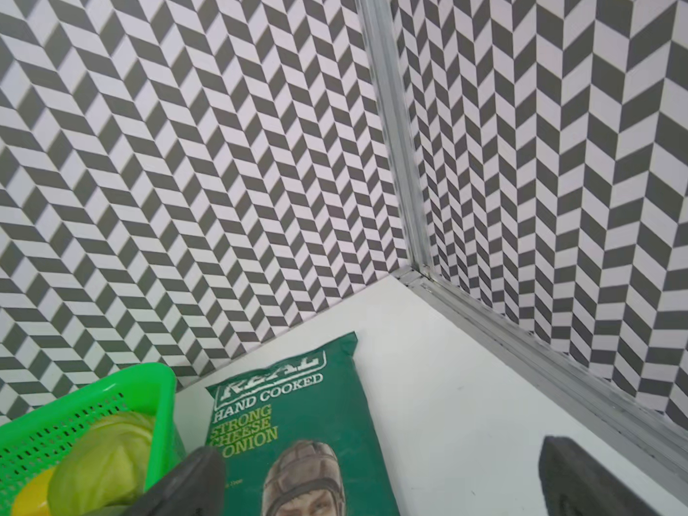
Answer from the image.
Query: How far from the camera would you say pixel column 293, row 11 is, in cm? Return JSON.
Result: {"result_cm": 41}
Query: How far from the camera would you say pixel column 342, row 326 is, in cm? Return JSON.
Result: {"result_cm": 48}
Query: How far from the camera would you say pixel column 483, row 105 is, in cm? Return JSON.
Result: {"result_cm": 37}
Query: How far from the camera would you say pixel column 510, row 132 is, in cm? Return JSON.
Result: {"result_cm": 35}
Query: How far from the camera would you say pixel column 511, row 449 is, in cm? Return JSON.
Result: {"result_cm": 28}
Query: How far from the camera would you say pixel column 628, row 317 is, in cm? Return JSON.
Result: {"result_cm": 30}
